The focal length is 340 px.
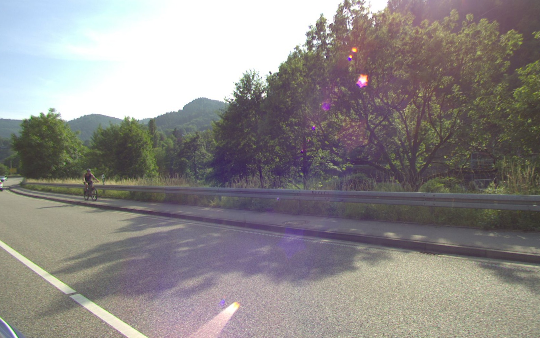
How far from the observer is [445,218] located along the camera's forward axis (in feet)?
25.1

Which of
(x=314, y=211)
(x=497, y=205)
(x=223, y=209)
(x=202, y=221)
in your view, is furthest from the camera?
(x=223, y=209)

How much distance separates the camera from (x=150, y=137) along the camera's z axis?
72.7 m

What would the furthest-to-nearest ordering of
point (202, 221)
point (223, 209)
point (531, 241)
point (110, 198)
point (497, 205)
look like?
point (110, 198) > point (223, 209) > point (202, 221) > point (497, 205) > point (531, 241)

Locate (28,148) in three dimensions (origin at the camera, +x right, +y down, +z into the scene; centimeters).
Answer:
(-3590, -293, 5211)

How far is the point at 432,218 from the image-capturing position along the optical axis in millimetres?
7738

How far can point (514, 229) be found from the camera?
21.8ft

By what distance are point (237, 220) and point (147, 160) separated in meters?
55.7

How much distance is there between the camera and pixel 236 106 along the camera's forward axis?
2801 cm

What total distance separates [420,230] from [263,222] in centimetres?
410

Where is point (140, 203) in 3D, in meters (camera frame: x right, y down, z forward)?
(-6.36, 1.64, 16.95)

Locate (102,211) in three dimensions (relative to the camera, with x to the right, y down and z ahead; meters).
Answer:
(-7.59, 1.87, 15.69)

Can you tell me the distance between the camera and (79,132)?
191ft

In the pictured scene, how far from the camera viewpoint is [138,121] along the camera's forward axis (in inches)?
2809

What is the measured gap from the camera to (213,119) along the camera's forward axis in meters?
27.3

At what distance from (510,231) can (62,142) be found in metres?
64.9

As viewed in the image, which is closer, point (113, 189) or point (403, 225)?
point (403, 225)

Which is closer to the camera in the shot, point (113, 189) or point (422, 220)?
point (422, 220)

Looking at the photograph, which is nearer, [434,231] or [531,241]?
[531,241]

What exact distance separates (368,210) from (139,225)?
6892 mm

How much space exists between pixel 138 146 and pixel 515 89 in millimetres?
62741

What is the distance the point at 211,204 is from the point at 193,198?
3.32 ft

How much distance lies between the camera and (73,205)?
65.1 ft
